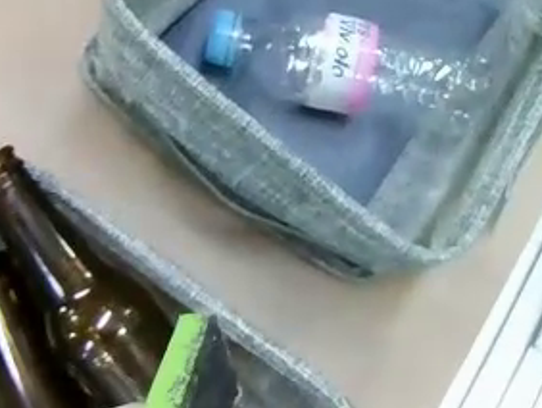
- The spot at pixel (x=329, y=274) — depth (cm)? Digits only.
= 40.5
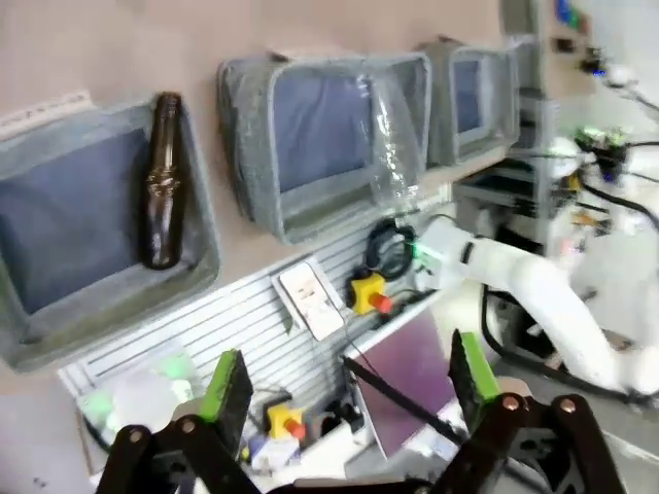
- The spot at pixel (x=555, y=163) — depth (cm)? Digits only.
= 162.3
